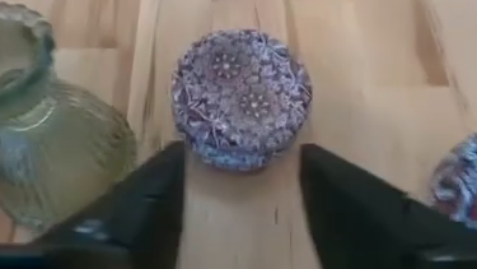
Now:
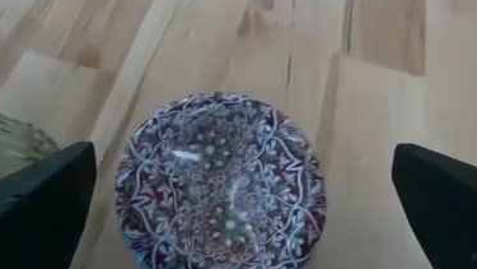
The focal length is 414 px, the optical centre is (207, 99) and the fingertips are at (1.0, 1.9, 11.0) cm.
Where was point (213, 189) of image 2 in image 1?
[236, 87]
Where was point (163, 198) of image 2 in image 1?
[208, 99]
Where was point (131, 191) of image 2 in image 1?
[186, 100]
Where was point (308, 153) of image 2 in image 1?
[289, 52]
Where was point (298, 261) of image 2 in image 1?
[303, 114]
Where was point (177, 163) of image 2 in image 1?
[208, 78]
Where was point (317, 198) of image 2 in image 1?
[303, 77]
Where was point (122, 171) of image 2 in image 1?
[176, 90]
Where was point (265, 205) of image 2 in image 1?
[272, 89]
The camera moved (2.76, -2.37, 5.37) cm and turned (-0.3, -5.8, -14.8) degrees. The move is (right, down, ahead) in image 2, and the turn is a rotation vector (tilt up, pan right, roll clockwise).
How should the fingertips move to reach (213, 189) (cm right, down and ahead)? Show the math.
In image 1: (236, 87)
Lens distortion: small
Without the rotation = (236, 87) rotated by (0.3, 5.8, 14.8) degrees = (281, 98)
Disparity in y = 98 − 189 = -91 px
Pixels from centre = 98 − 99 = -1 px
Depth = (focal length × move down − pixels from centre × move ahead) / disparity = (414 × (-2.37) − (-1) × 5.37) / (-91) = (-981.18 − (-5.37)) / (-91) = -975.81 / (-91) = 10.7 cm
Right of the camera = (x − centre x) × depth / focal length = (213 − 207) × 10.7 / 414 = 0.2 cm
Down from the camera = (y − centre y) × depth / focal length = (189 − 99) × 10.7 / 414 = 2.3 cm
Offset = (right, down, depth) − fingertips = (0.2, 2.3, 10.7) − (1.0, 1.9, 11.0) = (-0.8, 0.4, -0.3) cm
Is that point where the fingertips would close? yes
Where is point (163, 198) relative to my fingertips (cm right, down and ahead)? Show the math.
In image 1: (208, 99)
Lens distortion: small
Without the rotation = (208, 99) rotated by (0.3, 5.8, 14.8) degrees = (250, 103)
Disparity in y = 103 − 198 = -95 px
Pixels from centre = 103 − 99 = 4 px
Depth = (focal length × move down − pixels from centre × move ahead) / disparity = (414 × (-2.37) − 4 × 5.37) / (-95) = (-981.18 − 21.48) / (-95) = -1002.66 / (-95) = 10.6 cm
Right of the camera = (x − centre x) × depth / focal length = (163 − 207) × 10.6 / 414 = -1.1 cm
Down from the camera = (y − centre y) × depth / focal length = (198 − 99) × 10.6 / 414 = 2.5 cm
Offset = (right, down, depth) − fingertips = (-1.1, 2.5, 10.6) − (1.0, 1.9, 11.0) = (-2.1, 0.6, -0.4) cm
Is that point where the fingertips would close? maybe
